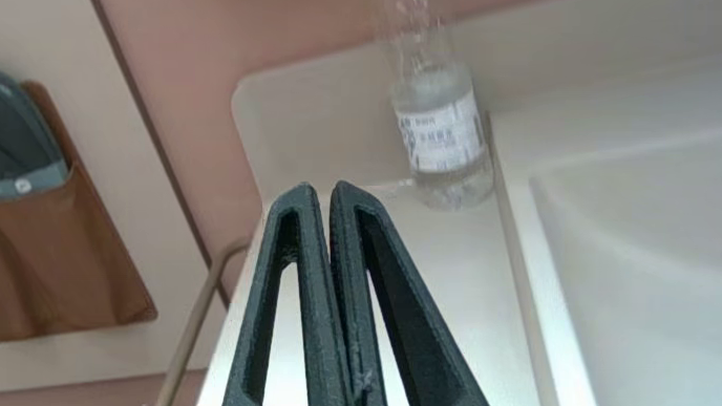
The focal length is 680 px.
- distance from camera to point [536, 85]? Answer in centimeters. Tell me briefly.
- I'd say 60.9 centimeters.
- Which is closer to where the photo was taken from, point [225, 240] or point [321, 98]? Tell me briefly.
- Point [321, 98], I think.
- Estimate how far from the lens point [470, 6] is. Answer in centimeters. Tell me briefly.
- 58.9 centimeters from the camera.
